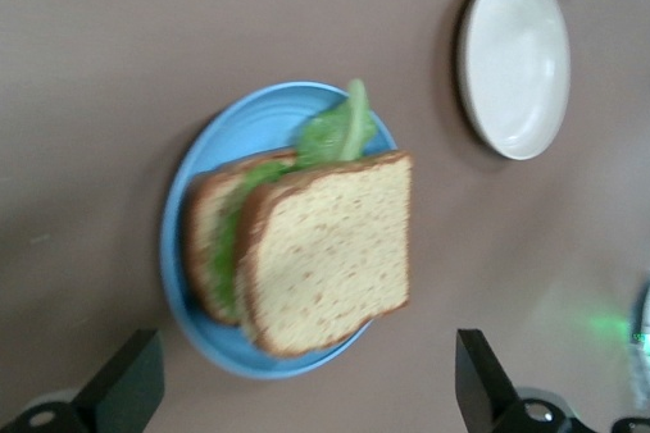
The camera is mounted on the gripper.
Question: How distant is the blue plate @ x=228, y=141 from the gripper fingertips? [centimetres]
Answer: 18.6 cm

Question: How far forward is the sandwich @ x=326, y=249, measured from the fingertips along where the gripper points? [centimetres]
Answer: 14.4 cm

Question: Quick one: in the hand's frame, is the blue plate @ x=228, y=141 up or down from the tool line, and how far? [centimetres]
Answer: 5.4 cm up

